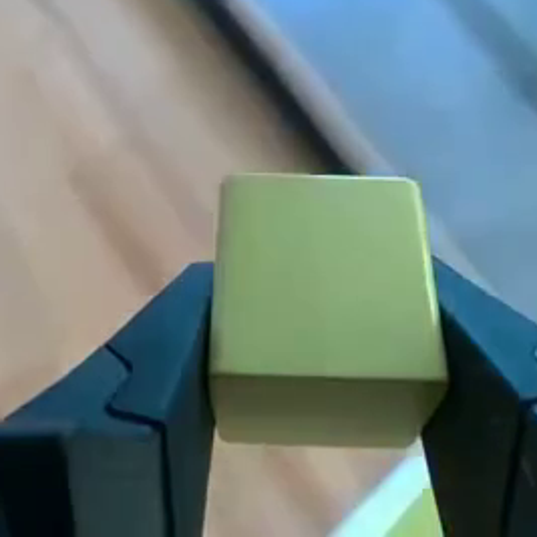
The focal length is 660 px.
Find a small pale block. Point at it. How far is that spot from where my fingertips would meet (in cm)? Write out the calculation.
Where the fingertips would meet: at (303, 288), depth: about 10.9 cm
Small pale block: at (324, 359), depth: about 8.1 cm
Forward = object depth - fingertip depth = 8.1 - 10.9 = -2.8 cm
Right of the fingertips: about 0.0 cm
Down from the fingertips: about 0.4 cm
Distance = sqrt(forward^2 + right^2 + down^2) = sqrt((-2.8)^2 + 0.0^2 + 0.4^2) = 2.8 cm
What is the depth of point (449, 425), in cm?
7.9
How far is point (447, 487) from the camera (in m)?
0.081
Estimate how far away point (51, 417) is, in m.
0.060
